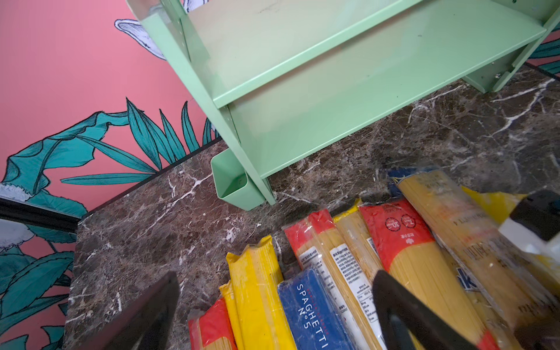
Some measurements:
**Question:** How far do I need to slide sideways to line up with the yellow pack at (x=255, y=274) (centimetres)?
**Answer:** 2.8 centimetres left

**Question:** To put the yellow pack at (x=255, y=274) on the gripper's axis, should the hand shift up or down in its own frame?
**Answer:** Down

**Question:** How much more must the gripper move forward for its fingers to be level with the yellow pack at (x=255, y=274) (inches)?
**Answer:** Approx. 6.0 inches

